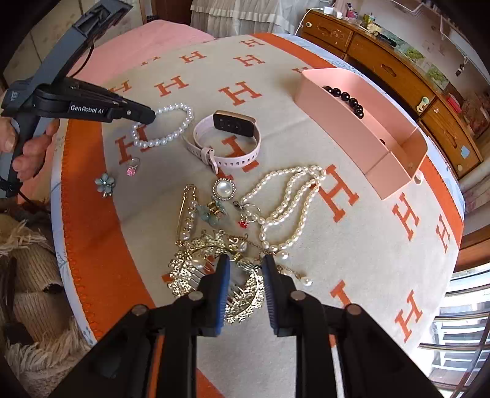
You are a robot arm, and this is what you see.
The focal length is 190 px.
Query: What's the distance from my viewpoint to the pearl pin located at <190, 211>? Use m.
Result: 0.151 m
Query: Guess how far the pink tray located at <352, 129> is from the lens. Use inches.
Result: 6.3 in
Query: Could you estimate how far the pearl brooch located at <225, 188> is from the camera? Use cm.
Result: 15.9 cm
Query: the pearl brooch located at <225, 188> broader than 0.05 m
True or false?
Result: false
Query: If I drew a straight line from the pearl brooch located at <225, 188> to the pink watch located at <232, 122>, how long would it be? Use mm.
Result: 69 mm
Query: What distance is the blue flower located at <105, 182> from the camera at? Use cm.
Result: 14.5 cm
